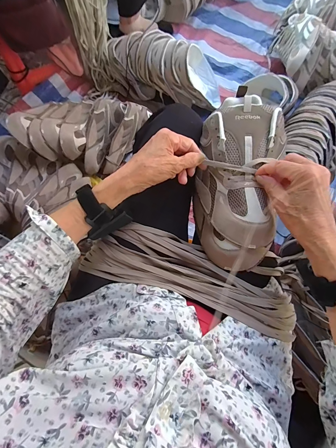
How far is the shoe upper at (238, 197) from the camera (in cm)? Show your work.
Edge pixels: (253, 94), (232, 271)
Real span ≈ 28.2 cm
Apparent span = √((253 − 232)² + (271 − 94)²) = 178 px
Focal length ≈ 250 px
Distance from the camera = focal length × real span ÷ apparent span = 250 × 28.2 ÷ 178 = 39.6 cm
